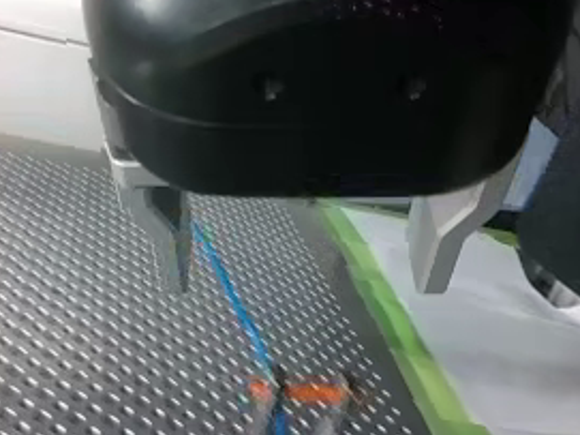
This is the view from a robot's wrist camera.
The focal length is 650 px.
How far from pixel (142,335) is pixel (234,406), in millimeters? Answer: 94 mm
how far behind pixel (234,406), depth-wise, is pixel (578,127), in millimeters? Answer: 452 mm
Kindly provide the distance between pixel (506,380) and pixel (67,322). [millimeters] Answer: 380 mm
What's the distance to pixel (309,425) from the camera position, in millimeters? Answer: 442 mm
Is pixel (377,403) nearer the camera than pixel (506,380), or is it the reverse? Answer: pixel (377,403)
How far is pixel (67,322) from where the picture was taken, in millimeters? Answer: 469 mm
